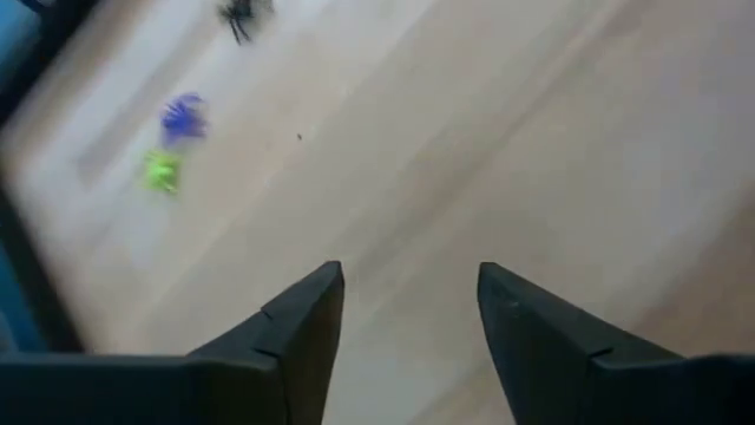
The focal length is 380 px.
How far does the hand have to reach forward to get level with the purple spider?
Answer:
4.7in
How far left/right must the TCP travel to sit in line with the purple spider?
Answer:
left 4.7in
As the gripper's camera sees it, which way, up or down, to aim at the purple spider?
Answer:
up
